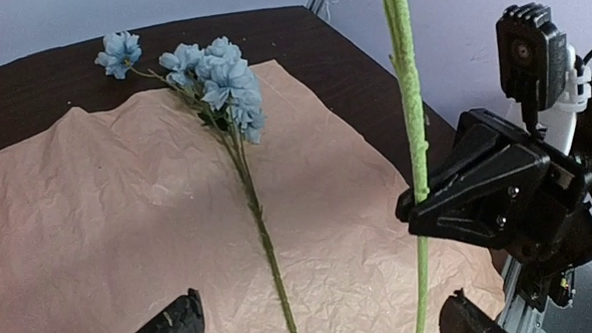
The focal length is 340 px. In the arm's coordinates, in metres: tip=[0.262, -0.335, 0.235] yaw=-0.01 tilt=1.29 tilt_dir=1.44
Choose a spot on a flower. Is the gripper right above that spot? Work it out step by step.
Flower: pixel (123, 52)
Going straight down, the gripper lands: below the picture
Error right in the picture ≈ -0.225 m
Error up in the picture ≈ 0.336 m
Picture right, in the arm's axes = (cos(yaw), sin(yaw)) = (cos(-0.01), sin(-0.01)) = (1.000, -0.010)
Picture up, in the arm's axes = (-sin(yaw), cos(yaw)) = (0.010, 1.000)
Move = error right · picture right + error up · picture up = -0.225 · (1.000, -0.010) + 0.336 · (0.010, 1.000) = (-0.222, 0.338) m
Target = tip + move = (0.262, -0.335) + (-0.222, 0.338) = (0.040, 0.003) m
Distance to move = √((-0.222)² + 0.338²) = 0.404 m
Lined up (within 0.02 m)? 0.404 ≥ 0.02, so no
